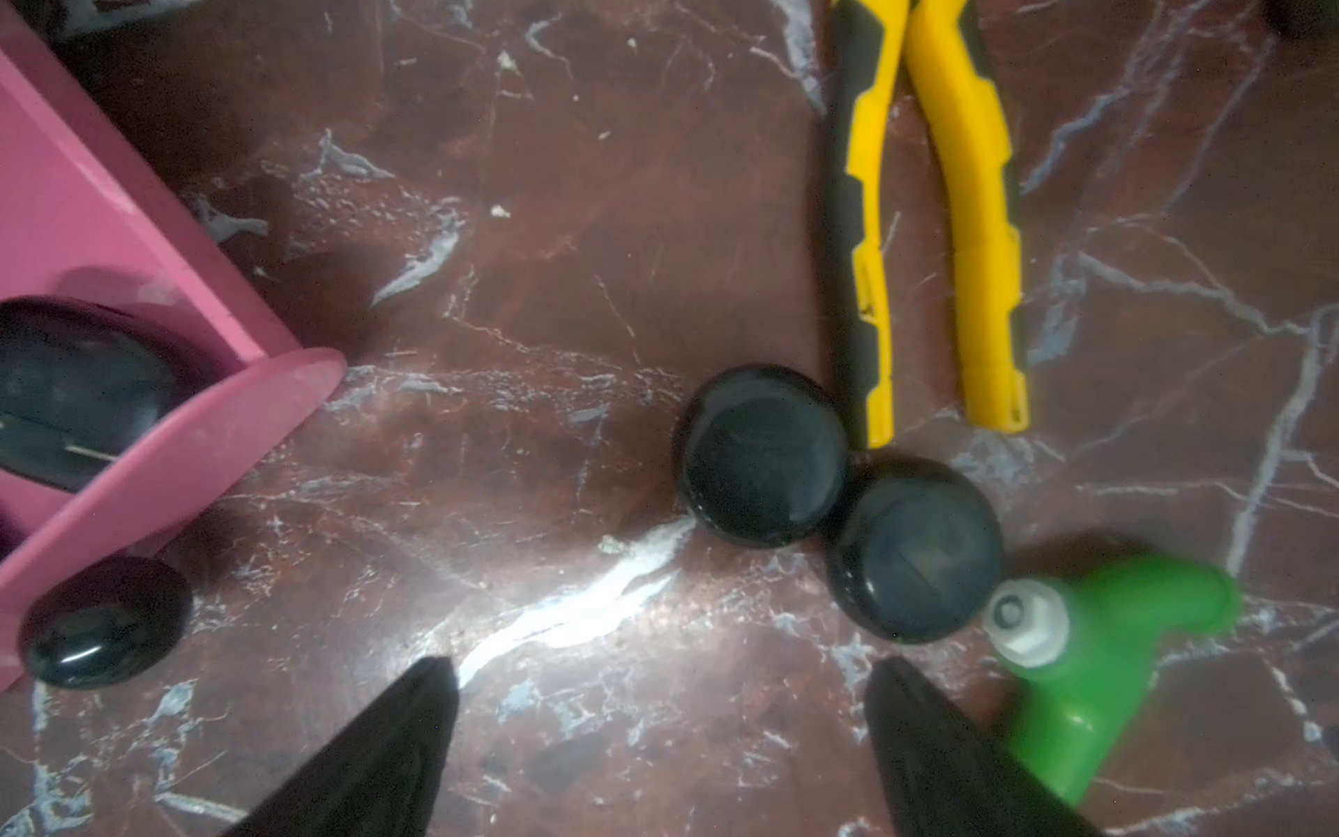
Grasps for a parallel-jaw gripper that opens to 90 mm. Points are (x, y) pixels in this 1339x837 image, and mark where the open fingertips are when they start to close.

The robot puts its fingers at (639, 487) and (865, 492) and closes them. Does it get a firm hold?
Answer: Yes

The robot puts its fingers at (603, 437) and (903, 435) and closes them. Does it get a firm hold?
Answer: No

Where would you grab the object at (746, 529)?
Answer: [[761, 591], [768, 306]]

